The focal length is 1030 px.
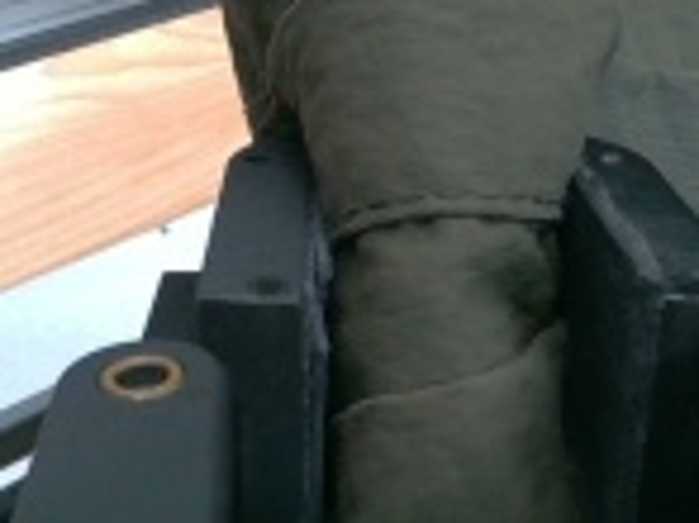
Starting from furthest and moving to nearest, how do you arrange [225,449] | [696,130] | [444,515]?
1. [696,130]
2. [444,515]
3. [225,449]

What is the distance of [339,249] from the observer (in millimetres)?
94

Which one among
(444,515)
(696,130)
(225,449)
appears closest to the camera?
(225,449)

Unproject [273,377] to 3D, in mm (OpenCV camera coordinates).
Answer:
(-6, 9, 79)

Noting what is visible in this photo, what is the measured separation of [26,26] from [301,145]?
4.296 ft

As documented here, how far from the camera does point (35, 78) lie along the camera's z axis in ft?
1.281

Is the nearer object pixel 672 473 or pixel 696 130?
pixel 672 473

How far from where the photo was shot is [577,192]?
0.305 ft

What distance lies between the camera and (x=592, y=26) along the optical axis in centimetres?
9.7

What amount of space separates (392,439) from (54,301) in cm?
24.1

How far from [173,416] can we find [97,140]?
0.326 m

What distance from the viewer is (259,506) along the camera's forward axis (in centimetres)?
8.1

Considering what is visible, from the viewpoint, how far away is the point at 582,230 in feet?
0.300

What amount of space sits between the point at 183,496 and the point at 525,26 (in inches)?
2.18

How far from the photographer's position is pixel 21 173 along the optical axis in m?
0.360

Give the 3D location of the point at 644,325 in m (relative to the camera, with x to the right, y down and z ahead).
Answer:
(0.022, 0.005, 0.079)

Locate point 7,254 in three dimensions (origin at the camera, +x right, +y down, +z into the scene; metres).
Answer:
(-0.114, -0.003, 0.338)

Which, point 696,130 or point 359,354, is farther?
point 696,130

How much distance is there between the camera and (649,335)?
0.078 metres

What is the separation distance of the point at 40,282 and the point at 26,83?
10.9 cm

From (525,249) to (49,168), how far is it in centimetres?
30.1

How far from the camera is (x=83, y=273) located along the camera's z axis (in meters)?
0.319
